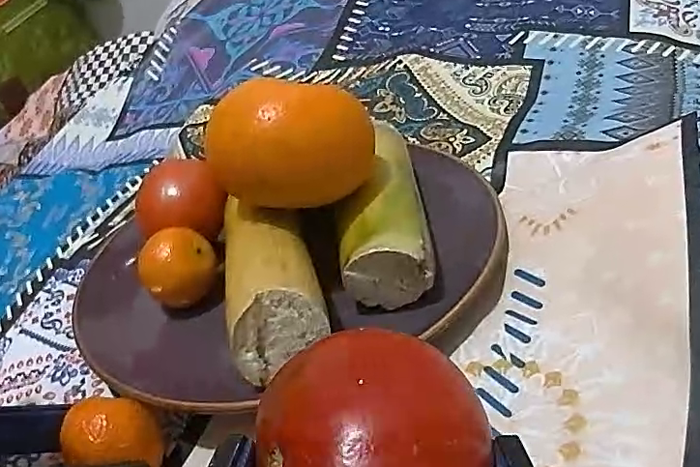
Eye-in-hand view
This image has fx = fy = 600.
If I pad the canvas so the brown round plate at pixel (165, 358) ends up centred, which side needs the extra padding, right or left? -> left
Would a gripper starting at the left edge of the image have more or less risk of hitting the brown round plate at pixel (165, 358) than one at the right edge? -> more
